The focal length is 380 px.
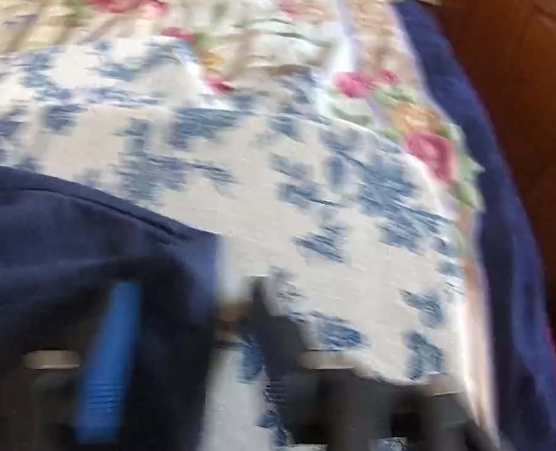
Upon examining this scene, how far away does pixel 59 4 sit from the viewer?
28.28 inches

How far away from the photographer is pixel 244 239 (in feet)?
0.472

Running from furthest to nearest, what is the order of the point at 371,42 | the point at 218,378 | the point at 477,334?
the point at 371,42
the point at 477,334
the point at 218,378

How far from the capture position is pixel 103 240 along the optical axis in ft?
0.416

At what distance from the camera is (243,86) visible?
1.987ft

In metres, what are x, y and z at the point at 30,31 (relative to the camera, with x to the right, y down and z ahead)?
(-0.533, -0.435, 0.639)

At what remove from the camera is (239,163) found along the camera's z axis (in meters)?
0.163

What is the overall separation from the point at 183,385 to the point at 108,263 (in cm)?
4.7

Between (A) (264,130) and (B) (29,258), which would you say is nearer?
(B) (29,258)

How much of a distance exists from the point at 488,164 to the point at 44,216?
675 mm

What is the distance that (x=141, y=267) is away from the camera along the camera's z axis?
0.380 feet

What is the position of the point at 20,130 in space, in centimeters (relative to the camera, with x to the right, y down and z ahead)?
(-12.8, -4.7, 15.6)

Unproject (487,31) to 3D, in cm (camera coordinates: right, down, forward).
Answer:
(86.8, -69.8, 119.0)

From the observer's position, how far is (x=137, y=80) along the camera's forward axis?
1.132 ft

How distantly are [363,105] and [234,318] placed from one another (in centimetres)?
57.8

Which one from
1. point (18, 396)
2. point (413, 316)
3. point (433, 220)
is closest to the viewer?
point (18, 396)

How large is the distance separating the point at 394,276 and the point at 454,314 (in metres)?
0.031

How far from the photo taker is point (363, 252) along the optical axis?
14.9 cm

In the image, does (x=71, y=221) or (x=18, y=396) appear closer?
(x=18, y=396)

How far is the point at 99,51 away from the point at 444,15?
1.703 m

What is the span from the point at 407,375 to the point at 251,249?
2.96 inches

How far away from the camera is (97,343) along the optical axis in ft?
0.253

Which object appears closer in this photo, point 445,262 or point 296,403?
point 296,403
